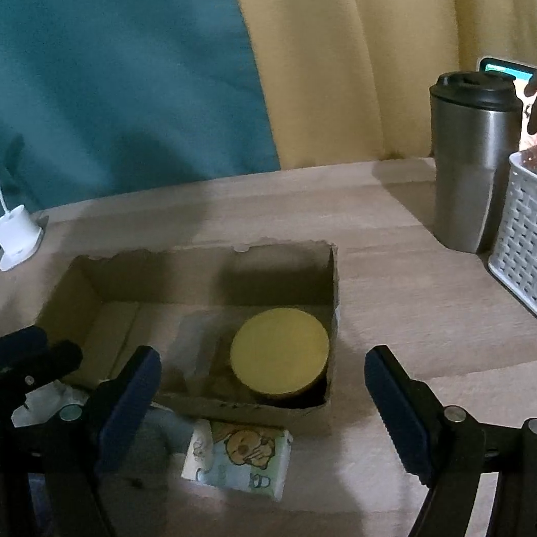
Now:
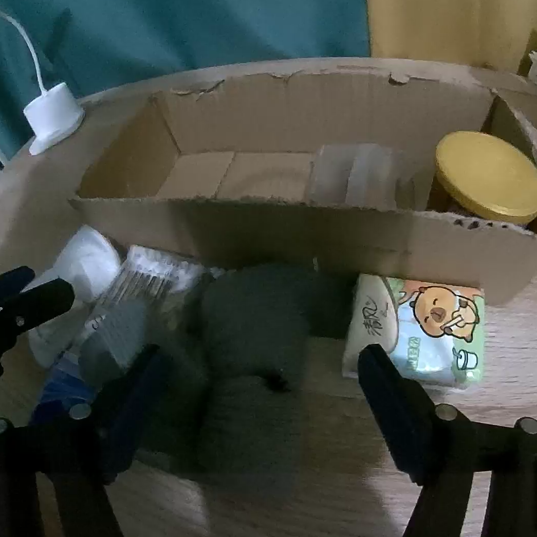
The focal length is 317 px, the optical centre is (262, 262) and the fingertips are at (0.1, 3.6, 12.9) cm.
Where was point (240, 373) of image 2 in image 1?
[117, 477]
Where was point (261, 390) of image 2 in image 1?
[128, 488]
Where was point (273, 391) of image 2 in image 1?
[136, 488]
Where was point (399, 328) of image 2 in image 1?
[214, 457]
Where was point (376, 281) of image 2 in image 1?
[205, 425]
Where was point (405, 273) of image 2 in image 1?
[227, 418]
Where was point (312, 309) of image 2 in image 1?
[169, 439]
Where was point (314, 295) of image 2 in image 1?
[170, 430]
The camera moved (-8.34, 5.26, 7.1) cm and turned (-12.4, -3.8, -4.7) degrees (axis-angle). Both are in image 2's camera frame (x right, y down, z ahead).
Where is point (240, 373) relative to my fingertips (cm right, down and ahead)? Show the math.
Match in image 1: (117, 477)
Lens distortion: too large to triangulate
Depth ≈ 11.4 cm
Right of the camera ≈ -0.8 cm
Down from the camera ≈ 4.2 cm
Offset = (right, down, depth) - fingertips = (-0.8, 4.2, 11.4) - (0.1, 3.6, 12.9) = (-0.9, 0.6, -1.5) cm
Would the fingertips close on that exact spot? yes
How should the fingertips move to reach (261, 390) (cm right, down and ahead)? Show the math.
Match in image 1: (128, 488)
Lens distortion: too large to triangulate
Depth ≈ 11.2 cm
Right of the camera ≈ 0.0 cm
Down from the camera ≈ 4.8 cm
Offset = (right, down, depth) - fingertips = (0.0, 4.8, 11.2) - (0.1, 3.6, 12.9) = (-0.1, 1.2, -1.7) cm
Would the fingertips close on that exact spot? yes
